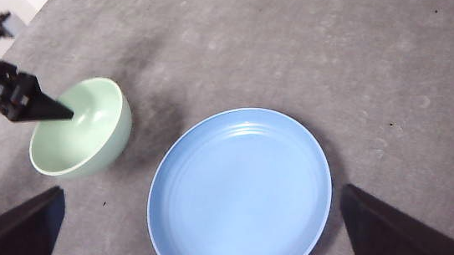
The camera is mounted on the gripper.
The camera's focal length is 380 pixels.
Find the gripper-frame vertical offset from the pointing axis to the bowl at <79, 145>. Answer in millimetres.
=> You'd move 162 mm down.
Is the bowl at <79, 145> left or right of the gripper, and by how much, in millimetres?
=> About 166 mm left, I think.
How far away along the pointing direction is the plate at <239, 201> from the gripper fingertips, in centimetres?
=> Roughly 23.4 cm.
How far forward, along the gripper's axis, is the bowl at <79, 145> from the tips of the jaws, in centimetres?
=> I'd say 35.3 cm.
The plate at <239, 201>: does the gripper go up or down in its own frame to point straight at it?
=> It's down.
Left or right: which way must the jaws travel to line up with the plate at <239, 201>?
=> Easy: right.
